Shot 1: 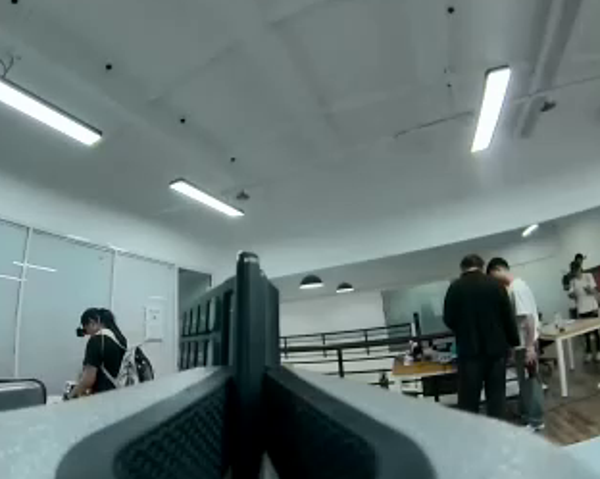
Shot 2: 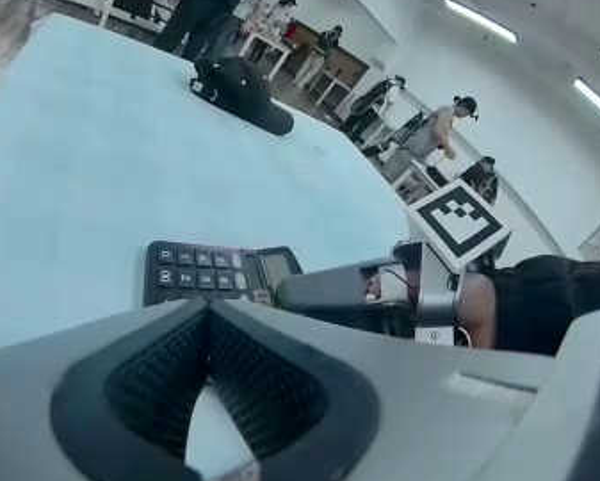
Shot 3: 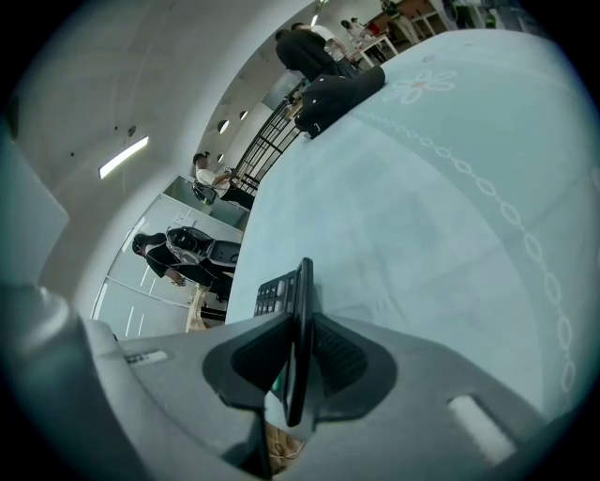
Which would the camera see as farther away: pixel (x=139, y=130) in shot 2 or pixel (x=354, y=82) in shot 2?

I'd go with pixel (x=354, y=82) in shot 2.

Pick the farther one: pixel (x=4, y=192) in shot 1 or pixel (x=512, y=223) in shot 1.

Pixel (x=512, y=223) in shot 1 is further.

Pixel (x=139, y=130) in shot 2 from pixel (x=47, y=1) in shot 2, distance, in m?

The distance is about 3.4 m.

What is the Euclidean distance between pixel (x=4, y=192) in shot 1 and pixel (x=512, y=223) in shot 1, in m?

Somewhere around 6.0 m.

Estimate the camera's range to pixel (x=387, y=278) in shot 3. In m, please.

Maybe 0.1 m.

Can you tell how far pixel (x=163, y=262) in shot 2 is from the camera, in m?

0.2 m or so.

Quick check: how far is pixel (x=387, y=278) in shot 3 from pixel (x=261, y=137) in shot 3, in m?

My estimate is 3.8 m.

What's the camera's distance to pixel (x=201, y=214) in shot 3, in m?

It's roughly 3.0 m from the lens.

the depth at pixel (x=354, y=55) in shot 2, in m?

It's roughly 5.2 m from the lens.

